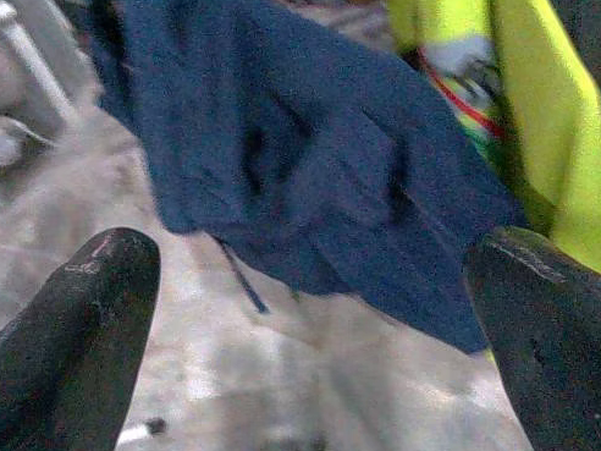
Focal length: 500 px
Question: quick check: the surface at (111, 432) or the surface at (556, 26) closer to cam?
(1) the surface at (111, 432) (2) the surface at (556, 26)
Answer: 1

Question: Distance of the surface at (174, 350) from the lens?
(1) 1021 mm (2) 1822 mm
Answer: 1

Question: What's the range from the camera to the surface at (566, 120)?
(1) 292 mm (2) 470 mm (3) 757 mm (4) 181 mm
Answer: 1

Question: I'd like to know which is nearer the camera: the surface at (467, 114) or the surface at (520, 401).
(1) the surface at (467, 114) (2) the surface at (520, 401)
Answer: 2

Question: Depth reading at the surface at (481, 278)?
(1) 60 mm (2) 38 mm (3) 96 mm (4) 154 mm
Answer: 3

